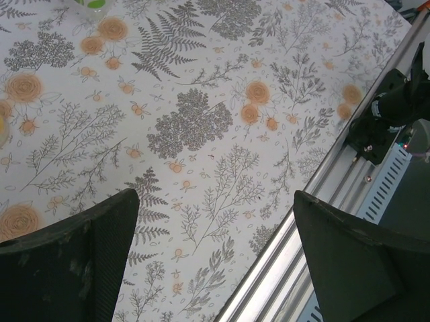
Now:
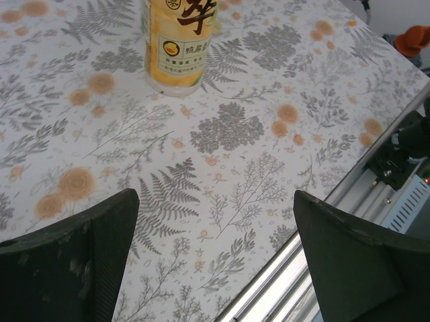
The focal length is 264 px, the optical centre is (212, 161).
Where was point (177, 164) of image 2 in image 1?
[136, 178]
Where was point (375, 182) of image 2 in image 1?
[355, 159]
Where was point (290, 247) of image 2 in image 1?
[272, 248]
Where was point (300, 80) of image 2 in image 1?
[269, 48]
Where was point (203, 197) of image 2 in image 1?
[172, 211]
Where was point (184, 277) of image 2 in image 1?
[163, 303]
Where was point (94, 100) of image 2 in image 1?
[19, 112]
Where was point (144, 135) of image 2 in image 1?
[91, 148]
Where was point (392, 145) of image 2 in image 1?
[373, 117]
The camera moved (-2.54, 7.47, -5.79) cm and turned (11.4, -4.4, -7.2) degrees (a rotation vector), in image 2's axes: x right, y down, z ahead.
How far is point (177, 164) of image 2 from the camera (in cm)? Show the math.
Match in image 1: (136, 178)
Lens distortion: small
Without the rotation = (136, 178) rotated by (-11.4, 4.4, 7.2) degrees = (151, 223)
Disparity in y = 223 - 164 = 59 px
Pixels from centre = 223 - 161 = 62 px
Depth = (focal length * move down - pixels from centre * move ahead) / disparity = (264 * 7.47 - 62 * (-5.79)) / 59 = (1972.08 - (-358.98)) / 59 = 2331.06 / 59 = 39.5 cm
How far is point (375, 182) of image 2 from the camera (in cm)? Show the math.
Match in image 1: (355, 159)
Lens distortion: small
Without the rotation = (355, 159) rotated by (-11.4, 4.4, 7.2) degrees = (382, 234)
Disparity in y = 234 - 182 = 52 px
Pixels from centre = 234 - 161 = 73 px
Depth = (focal length * move down - pixels from centre * move ahead) / disparity = (264 * 7.47 - 73 * (-5.79)) / 52 = (1972.08 - (-422.67)) / 52 = 2394.75 / 52 = 46.1 cm
